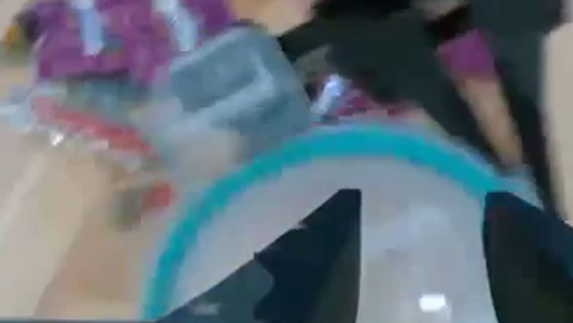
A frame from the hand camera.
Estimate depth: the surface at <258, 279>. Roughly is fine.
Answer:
3 in
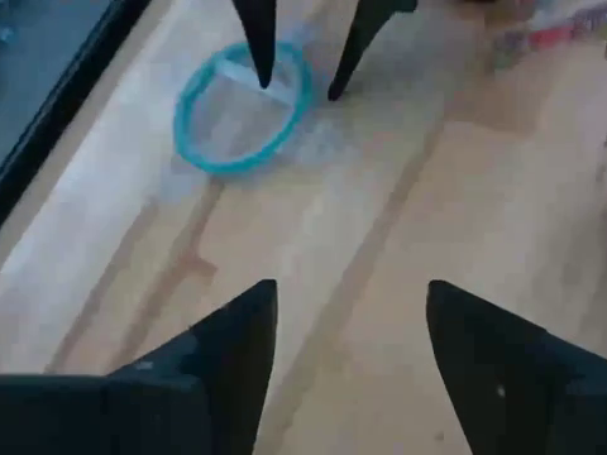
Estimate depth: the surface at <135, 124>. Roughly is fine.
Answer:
13 in
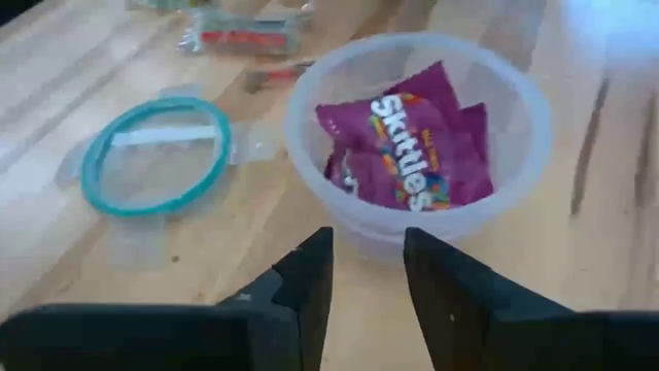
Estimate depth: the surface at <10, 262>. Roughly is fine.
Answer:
8 in
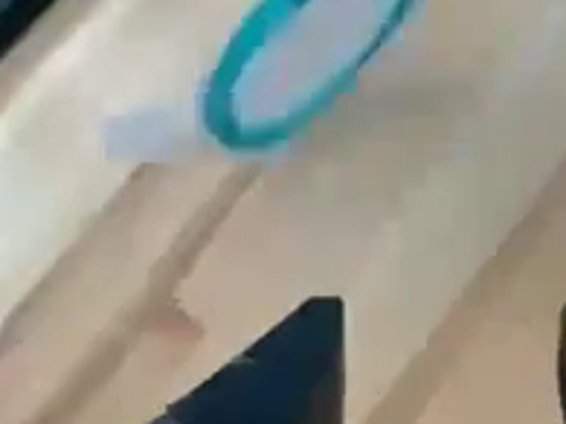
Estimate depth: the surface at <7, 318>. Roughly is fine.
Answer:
14 in
